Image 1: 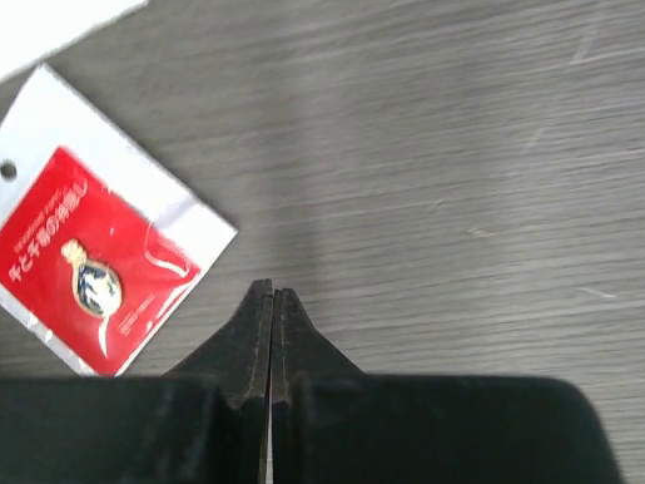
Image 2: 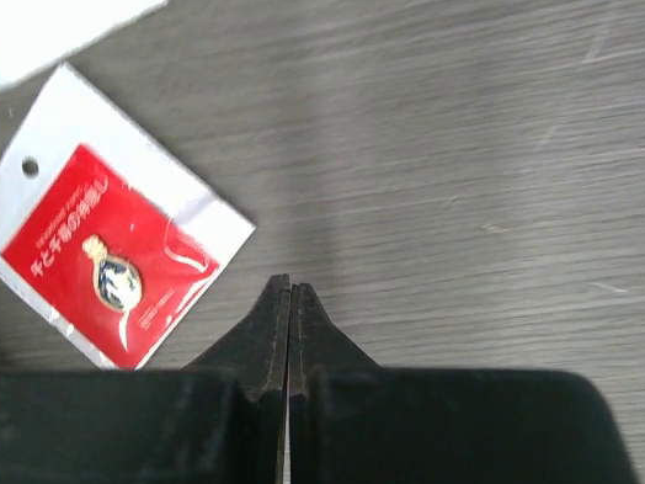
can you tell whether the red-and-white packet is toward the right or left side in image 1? left
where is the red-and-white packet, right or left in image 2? left
